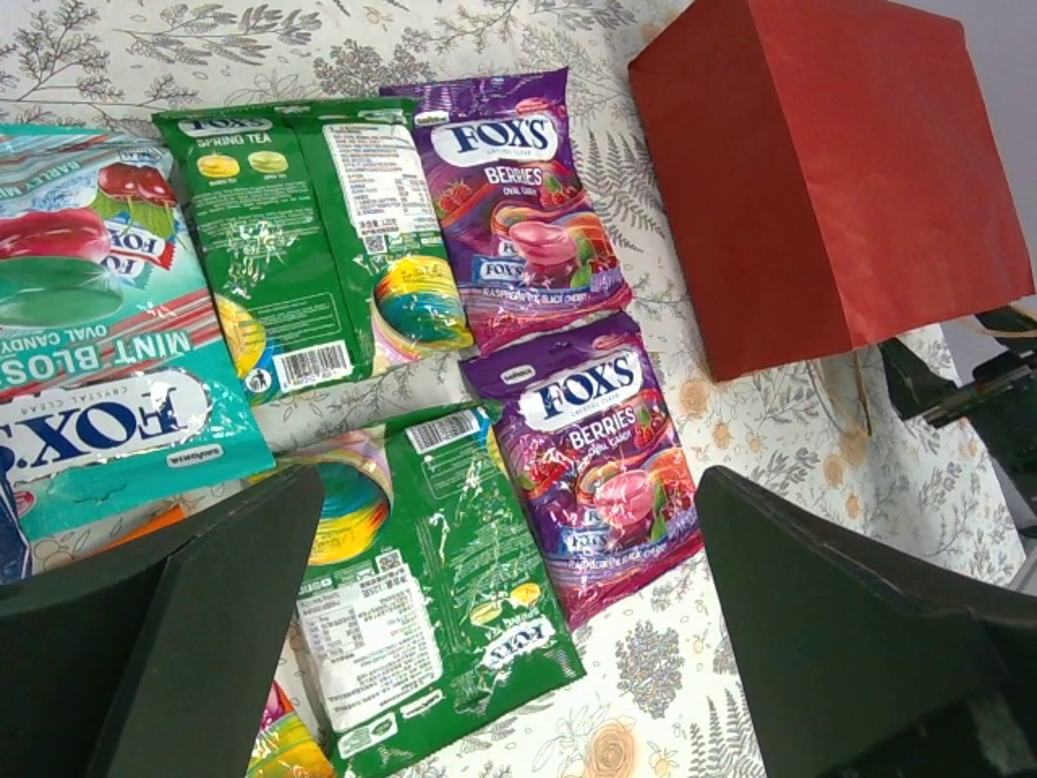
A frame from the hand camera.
closer to camera (the purple packet near (592, 449) vs the green packet near (315, 214)): the green packet
width (the green packet near (315, 214)): 12.4 cm
